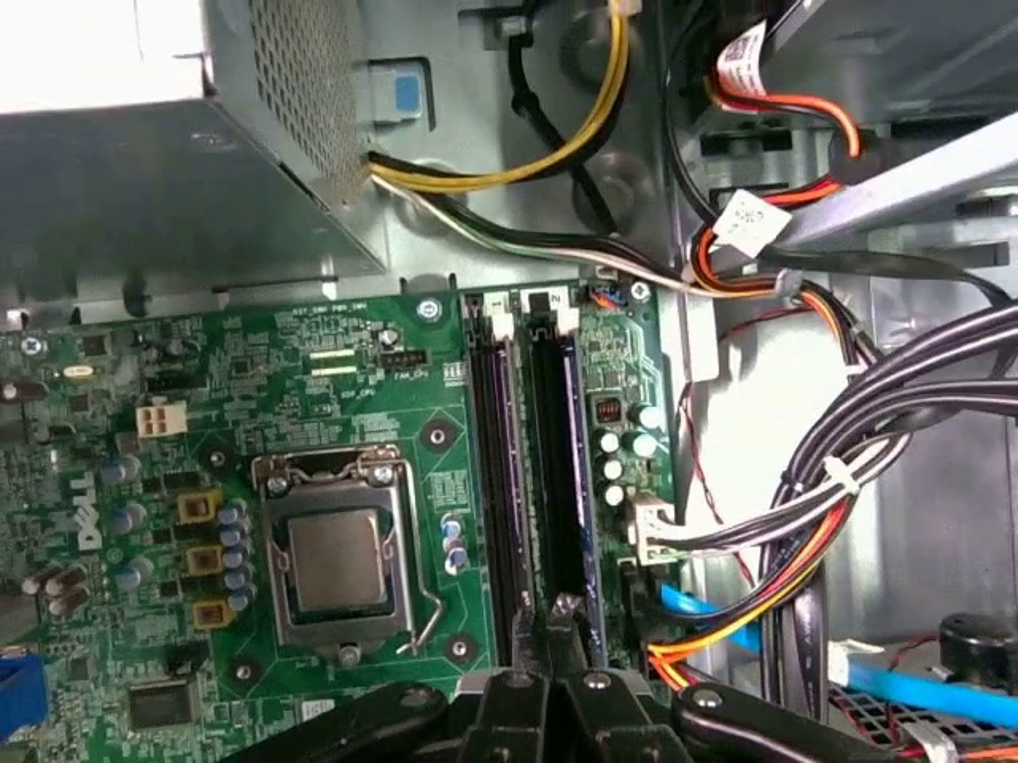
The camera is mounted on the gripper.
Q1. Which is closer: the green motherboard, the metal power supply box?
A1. That's the metal power supply box.

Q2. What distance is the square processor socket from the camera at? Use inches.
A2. It's 8in away.

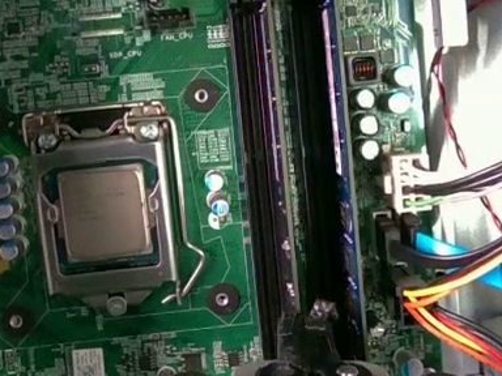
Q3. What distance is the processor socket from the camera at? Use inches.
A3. It's 7in away.

